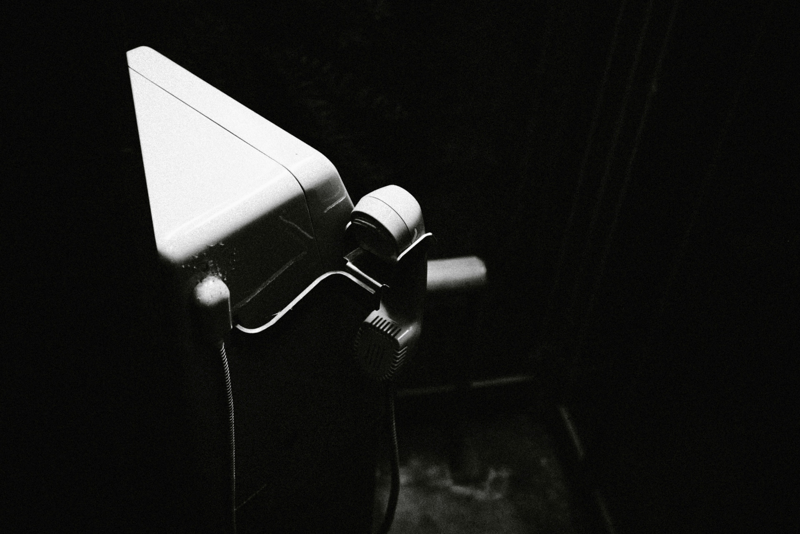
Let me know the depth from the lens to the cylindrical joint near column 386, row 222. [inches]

Approx. 27.6 in

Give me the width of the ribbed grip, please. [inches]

Approx. 2.2 in

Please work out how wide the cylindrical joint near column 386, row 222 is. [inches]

Approx. 2.1 in

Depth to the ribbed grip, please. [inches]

Approx. 29.8 in

